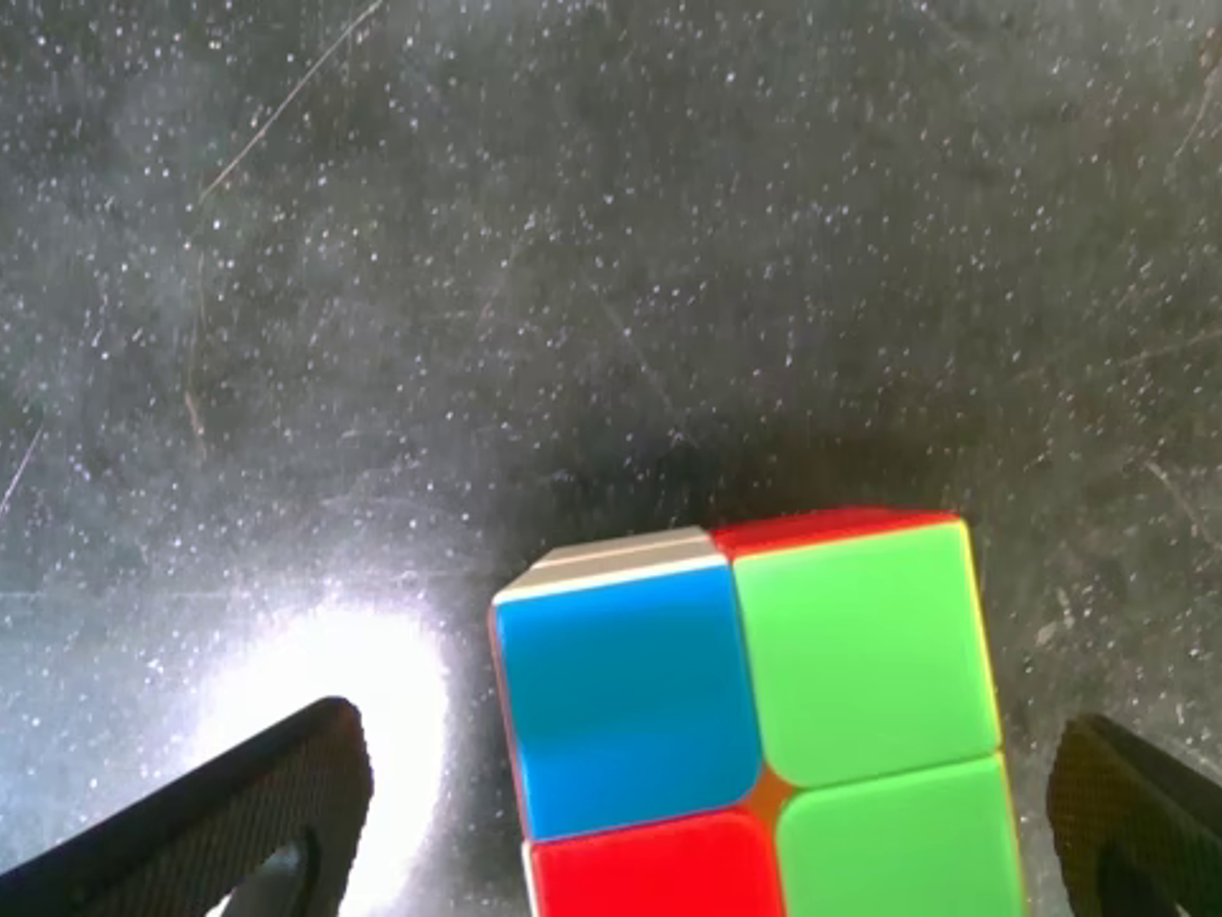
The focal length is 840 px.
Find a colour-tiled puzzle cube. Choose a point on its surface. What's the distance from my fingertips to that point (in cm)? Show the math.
Where the fingertips would meet: at (713, 723), depth ≈ 9.9 cm
Colour-tiled puzzle cube: at (747, 676), depth ≈ 8.5 cm
Forward = object depth − fingertip depth = 8.5 − 9.9 = -1.4 cm
Right of the fingertips ≈ 0.3 cm
Down from the fingertips ≈ -0.9 cm
Total distance = √(forward² + right² + down²) = √((-1.4)² + 0.3² + (-0.9)²) = 1.7 cm
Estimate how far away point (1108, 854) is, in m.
0.08
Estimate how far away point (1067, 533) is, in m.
0.14
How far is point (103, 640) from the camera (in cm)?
13.1
